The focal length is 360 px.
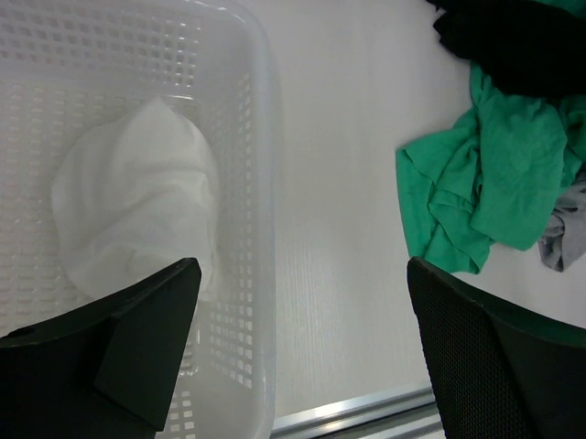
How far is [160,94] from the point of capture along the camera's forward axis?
1.139 ft

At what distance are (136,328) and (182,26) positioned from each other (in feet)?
0.873

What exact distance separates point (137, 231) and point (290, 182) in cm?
17.6

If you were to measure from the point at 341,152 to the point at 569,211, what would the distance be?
0.335 metres

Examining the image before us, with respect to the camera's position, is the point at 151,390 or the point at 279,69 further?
the point at 279,69

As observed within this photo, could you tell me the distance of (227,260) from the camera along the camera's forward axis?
1.005 feet

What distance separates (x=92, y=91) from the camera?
1.066ft

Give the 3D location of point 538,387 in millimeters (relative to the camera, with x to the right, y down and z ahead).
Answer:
(45, 31, 66)

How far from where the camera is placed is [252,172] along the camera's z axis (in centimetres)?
27.3

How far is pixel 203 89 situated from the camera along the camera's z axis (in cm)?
34.3

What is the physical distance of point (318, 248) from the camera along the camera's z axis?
1.286ft

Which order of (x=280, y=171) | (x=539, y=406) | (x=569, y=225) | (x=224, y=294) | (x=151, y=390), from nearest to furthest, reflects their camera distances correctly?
(x=539, y=406) < (x=151, y=390) < (x=224, y=294) < (x=280, y=171) < (x=569, y=225)

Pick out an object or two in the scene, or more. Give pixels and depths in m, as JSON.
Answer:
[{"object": "basket", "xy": [261, 137], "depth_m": 0.272}, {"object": "white cloth", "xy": [138, 202], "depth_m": 0.268}]

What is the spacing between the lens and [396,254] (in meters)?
0.427

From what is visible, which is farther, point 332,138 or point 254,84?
point 332,138

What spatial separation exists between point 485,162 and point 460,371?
432mm

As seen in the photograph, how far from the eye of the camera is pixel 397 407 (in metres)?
0.402

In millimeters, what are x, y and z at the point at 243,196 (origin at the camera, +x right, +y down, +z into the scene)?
(-43, -19, 284)
